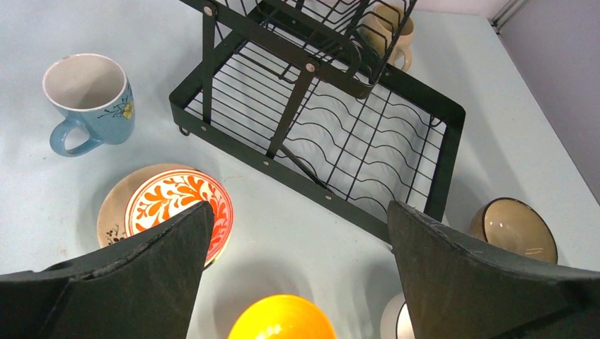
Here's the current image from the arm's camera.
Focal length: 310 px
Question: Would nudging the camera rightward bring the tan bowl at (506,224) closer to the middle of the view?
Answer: yes

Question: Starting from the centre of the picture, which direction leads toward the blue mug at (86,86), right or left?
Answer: left

